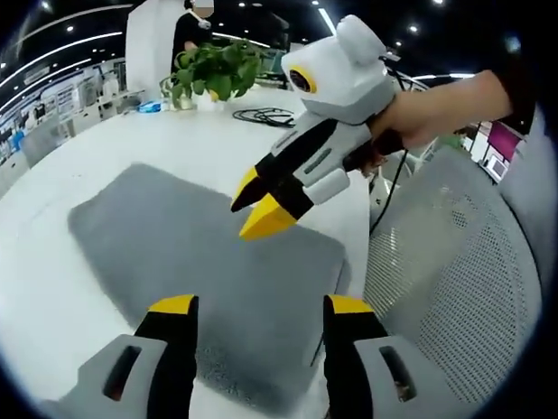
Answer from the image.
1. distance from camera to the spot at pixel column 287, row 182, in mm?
144
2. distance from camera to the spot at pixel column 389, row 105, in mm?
116
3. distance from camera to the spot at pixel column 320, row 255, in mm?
213
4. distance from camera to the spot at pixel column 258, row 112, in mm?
662
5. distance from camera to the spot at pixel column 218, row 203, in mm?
253
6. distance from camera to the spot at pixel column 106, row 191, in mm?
233
